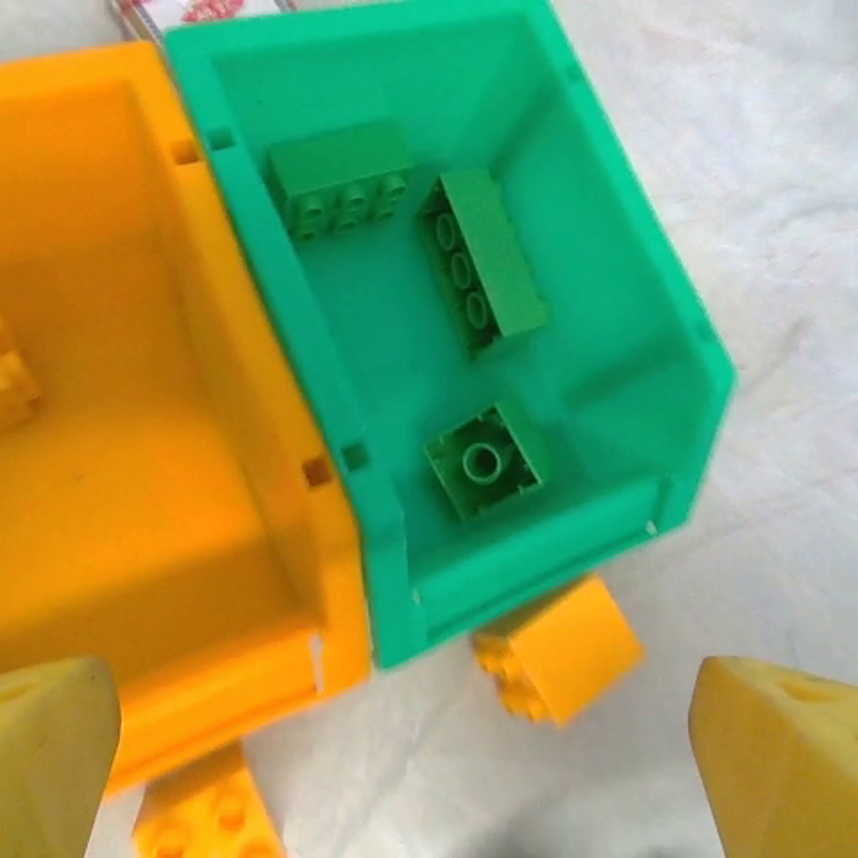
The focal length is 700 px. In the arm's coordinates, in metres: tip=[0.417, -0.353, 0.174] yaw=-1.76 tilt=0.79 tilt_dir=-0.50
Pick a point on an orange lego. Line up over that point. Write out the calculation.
Orange lego: at (562, 649)
Where the gripper would land: (290, 671)
Offset right in the picture ~ 0.087 m
Offset up in the picture ~ 0.004 m
Picture right, in the arm's axes = (cos(yaw), sin(yaw)) = (cos(-1.76), sin(-1.76)) = (-0.188, -0.982)
Picture up, in the arm's axes = (-sin(yaw), cos(yaw)) = (0.982, -0.188)
Move = offset right * picture right + offset up * picture up = 0.087 * (-0.188, -0.982) + 0.004 * (0.982, -0.188) = (-0.012, -0.086) m
New position = tip + move = (0.417, -0.353) + (-0.012, -0.086) = (0.405, -0.439) m
Length of the move = sqrt((-0.012)**2 + (-0.086)**2) = 0.087 m
Lined up before the move (within 0.02 m)? 0.087 >= 0.02, so no
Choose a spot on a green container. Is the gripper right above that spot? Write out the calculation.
Green container: at (678, 304)
Where the gripper would land: (290, 671)
Offset right in the picture ~ 0.104 m
Offset up in the picture ~ 0.101 m
Picture right, in the arm's axes = (cos(yaw), sin(yaw)) = (cos(-1.76), sin(-1.76)) = (-0.188, -0.982)
Picture up, in the arm's axes = (-sin(yaw), cos(yaw)) = (0.982, -0.188)
Move = offset right * picture right + offset up * picture up = 0.104 * (-0.188, -0.982) + 0.101 * (0.982, -0.188) = (0.080, -0.121) m
New position = tip + move = (0.417, -0.353) + (0.080, -0.121) = (0.497, -0.474) m
Length of the move = sqrt(0.080**2 + (-0.121)**2) = 0.145 m
Lined up (within 0.02 m)? 0.145 >= 0.02, so no
